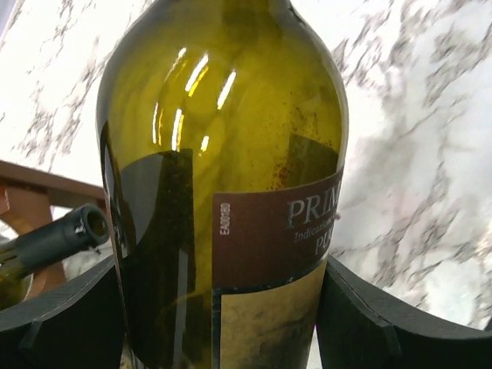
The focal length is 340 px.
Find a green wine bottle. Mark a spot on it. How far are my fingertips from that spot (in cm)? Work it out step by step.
Where the fingertips would meet: at (223, 257), depth: about 14.9 cm
Green wine bottle: at (223, 117), depth: about 7.5 cm
Ahead = object depth - fingertip depth = 7.5 - 14.9 = -7.4 cm
Right of the fingertips: about 0.3 cm
Down from the fingertips: about -4.0 cm
Straight-line distance = sqrt(ahead^2 + right^2 + down^2) = sqrt((-7.4)^2 + 0.3^2 + (-4.0)^2) = 8.4 cm
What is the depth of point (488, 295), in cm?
26.2
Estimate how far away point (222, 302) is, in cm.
8.9
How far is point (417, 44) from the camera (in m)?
0.30
